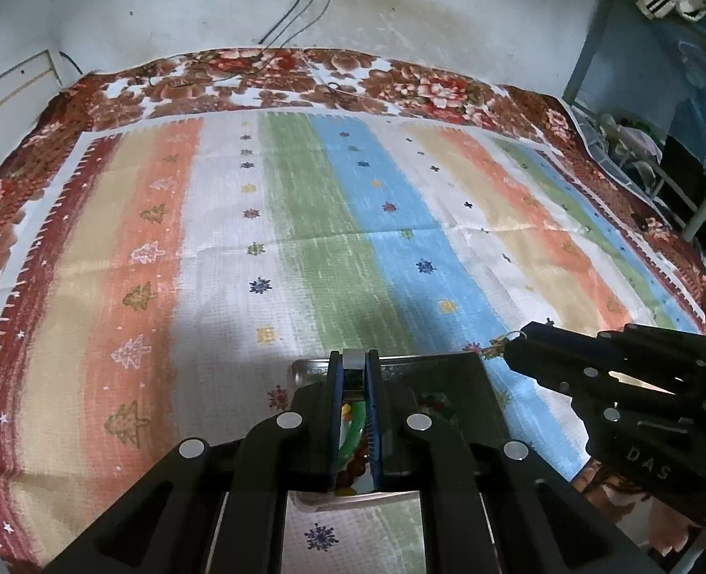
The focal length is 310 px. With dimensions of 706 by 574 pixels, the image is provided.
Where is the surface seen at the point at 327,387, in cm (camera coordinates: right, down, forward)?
(-0.8, 3.1, 9.4)

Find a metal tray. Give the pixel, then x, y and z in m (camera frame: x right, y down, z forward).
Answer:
[428, 359], at (0.055, 0.053, 0.220)

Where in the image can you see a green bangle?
[358,426]

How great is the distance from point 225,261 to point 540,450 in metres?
0.38

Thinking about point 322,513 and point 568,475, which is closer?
point 322,513

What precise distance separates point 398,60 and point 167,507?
1.19 meters

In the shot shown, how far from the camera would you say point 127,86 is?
57.8 centimetres

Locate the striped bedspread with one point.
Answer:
[295, 254]

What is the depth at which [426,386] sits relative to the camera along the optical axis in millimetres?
243

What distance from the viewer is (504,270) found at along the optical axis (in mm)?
396

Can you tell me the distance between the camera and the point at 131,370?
216mm

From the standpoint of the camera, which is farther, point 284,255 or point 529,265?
point 529,265

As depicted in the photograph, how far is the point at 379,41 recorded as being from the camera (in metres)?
0.84

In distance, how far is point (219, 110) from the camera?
577 mm

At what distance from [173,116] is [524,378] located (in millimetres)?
784

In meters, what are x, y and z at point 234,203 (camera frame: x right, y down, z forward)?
(-0.158, -0.111, 0.385)

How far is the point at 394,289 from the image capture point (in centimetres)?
34.0

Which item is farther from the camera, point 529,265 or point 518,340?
point 529,265

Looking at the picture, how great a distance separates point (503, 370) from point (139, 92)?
3.265ft

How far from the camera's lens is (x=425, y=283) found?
35.4cm
